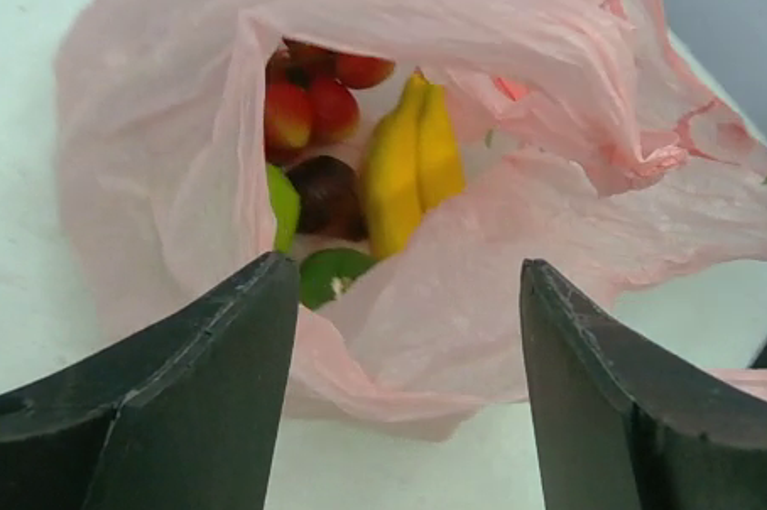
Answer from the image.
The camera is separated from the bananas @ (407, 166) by 0.436m.
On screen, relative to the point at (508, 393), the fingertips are higher.
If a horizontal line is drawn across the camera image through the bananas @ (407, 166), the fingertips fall below it.
